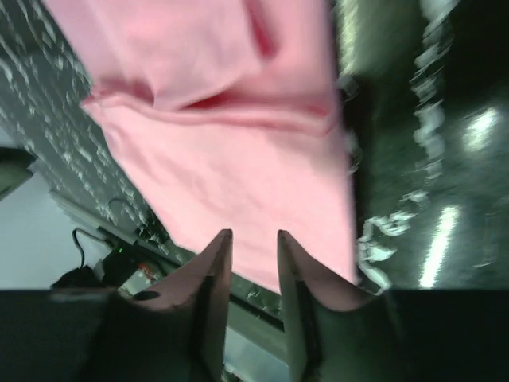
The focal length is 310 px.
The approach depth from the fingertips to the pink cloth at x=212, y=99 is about 7.0 cm.
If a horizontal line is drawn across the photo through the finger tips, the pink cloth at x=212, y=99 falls above it.
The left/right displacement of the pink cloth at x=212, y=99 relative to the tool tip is 2.3 cm left.
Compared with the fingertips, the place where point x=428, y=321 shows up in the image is lower.
